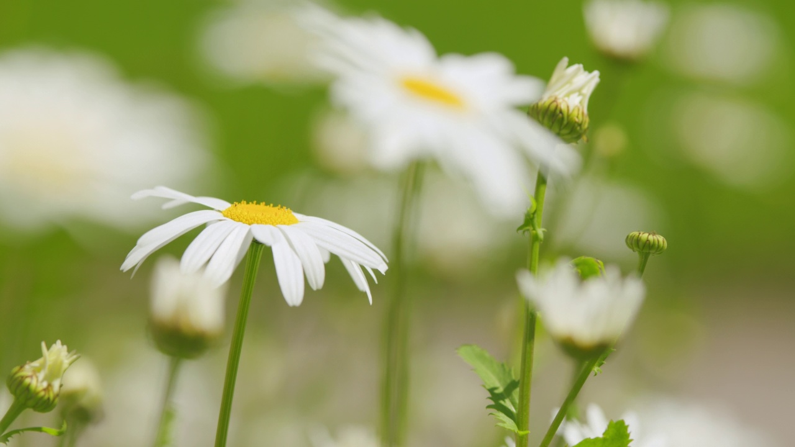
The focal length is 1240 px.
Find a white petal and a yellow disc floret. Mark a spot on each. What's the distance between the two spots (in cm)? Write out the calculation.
White petal: pixel (165, 236), depth ≈ 25.9 cm
Yellow disc floret: pixel (259, 214), depth ≈ 27.5 cm
Difference across the image ≈ 1.8 cm
Depth difference = 27.5 - 25.9 = 1.6 cm
Total distance = √(difference across the image² + depth difference²) = √(1.8² + 1.6²) = 2.4 cm
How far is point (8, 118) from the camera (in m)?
0.40
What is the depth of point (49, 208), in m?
0.37
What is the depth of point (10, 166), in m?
0.38
